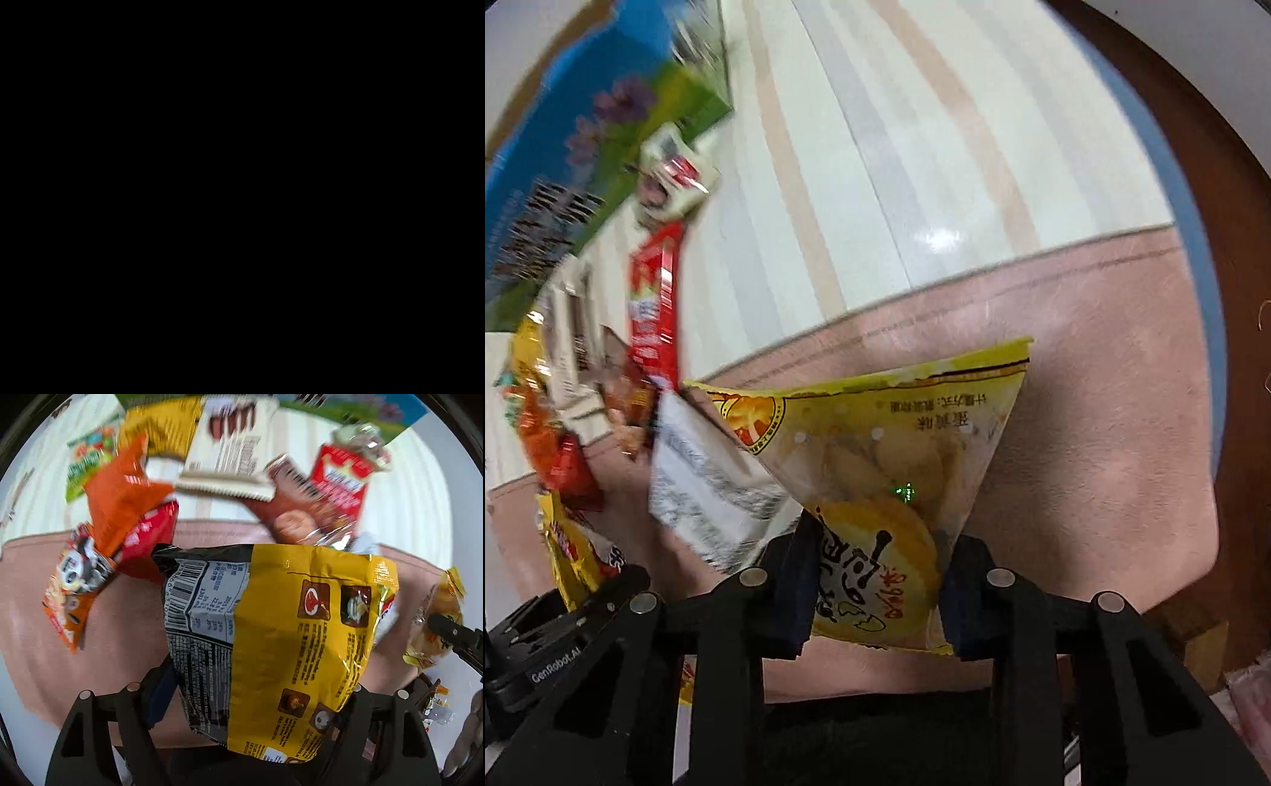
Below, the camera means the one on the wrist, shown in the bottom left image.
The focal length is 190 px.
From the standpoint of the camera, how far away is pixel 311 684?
0.068 m

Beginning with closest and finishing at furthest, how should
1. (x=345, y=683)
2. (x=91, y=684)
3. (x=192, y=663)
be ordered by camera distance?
1. (x=345, y=683)
2. (x=192, y=663)
3. (x=91, y=684)

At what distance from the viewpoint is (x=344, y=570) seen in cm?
6.7

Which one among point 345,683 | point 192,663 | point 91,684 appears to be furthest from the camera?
point 91,684

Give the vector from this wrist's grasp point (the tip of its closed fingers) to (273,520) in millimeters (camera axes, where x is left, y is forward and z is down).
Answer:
(-30, 60, -127)

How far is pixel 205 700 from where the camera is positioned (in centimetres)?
8.9

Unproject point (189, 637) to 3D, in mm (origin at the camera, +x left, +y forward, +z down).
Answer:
(26, 85, 15)

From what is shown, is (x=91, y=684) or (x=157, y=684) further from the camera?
(x=91, y=684)

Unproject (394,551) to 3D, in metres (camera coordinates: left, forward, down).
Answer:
(-0.235, 0.221, -0.086)

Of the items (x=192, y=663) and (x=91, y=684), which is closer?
(x=192, y=663)

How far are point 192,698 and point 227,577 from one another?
67mm

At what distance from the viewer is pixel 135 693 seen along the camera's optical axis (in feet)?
0.230

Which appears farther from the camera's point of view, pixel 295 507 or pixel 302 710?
pixel 295 507

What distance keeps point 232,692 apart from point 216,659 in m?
0.018

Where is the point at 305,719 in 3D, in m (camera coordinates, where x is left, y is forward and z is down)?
(-0.027, 0.070, 0.051)

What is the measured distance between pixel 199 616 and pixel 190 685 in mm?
40

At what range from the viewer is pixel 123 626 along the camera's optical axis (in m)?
0.184

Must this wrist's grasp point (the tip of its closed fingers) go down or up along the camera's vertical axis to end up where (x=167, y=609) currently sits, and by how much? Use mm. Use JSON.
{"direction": "up", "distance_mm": 33}

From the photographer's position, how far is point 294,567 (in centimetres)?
7.3

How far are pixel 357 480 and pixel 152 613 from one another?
32.6 centimetres

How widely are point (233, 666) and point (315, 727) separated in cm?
4.8

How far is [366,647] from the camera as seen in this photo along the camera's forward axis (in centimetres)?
6.2

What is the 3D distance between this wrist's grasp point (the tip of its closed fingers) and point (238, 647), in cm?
5.5

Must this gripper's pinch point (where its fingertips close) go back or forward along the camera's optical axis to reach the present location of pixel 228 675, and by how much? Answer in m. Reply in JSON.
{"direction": "back", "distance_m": 0.049}

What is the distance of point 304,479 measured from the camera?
0.187m

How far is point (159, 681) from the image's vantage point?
80mm

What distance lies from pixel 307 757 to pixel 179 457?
11.48 inches
